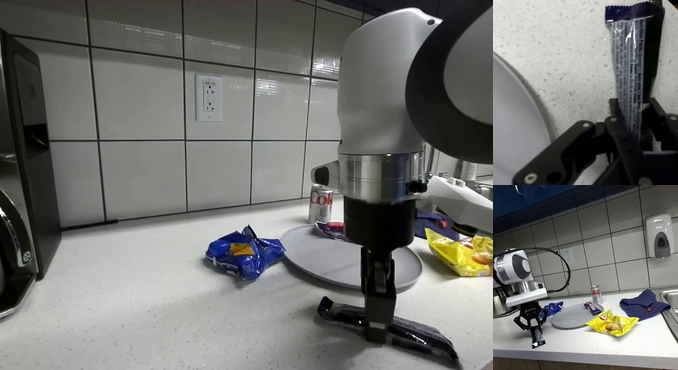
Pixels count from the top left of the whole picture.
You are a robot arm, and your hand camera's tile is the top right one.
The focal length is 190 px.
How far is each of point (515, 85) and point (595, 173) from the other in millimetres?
116

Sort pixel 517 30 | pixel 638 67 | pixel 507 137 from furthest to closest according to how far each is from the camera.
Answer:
pixel 507 137 → pixel 517 30 → pixel 638 67

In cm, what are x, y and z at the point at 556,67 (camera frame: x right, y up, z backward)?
(-2.6, 2.2, -16.6)

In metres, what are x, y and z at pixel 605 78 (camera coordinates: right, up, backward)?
(0.018, 0.013, -0.166)

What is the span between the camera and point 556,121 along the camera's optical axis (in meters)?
0.179

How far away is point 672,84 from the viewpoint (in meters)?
0.163

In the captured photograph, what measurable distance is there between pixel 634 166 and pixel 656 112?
69 mm

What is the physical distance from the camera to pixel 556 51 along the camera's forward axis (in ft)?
0.534

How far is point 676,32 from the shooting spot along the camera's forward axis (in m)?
0.152

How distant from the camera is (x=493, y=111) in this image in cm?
17.6

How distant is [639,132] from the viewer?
0.147 meters

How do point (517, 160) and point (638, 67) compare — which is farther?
point (517, 160)

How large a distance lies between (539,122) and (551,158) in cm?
7.9

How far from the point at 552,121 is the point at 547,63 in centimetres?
5.5

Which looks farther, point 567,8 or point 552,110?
point 552,110

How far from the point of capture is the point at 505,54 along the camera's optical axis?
6.55 inches

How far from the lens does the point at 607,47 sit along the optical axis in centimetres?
15.9
